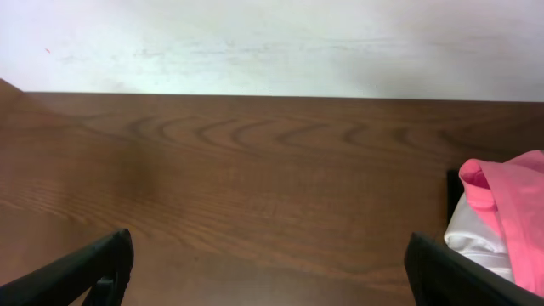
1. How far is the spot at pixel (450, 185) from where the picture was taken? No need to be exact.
46 cm
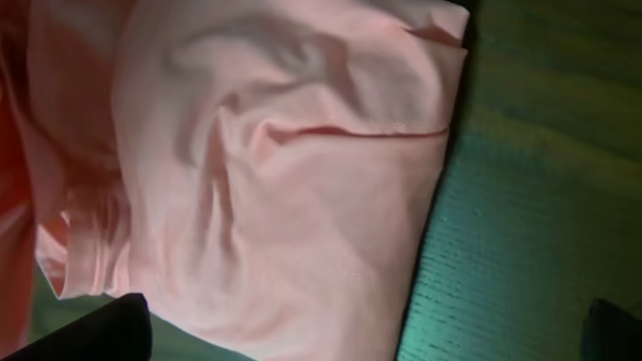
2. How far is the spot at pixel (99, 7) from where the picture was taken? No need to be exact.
25 cm
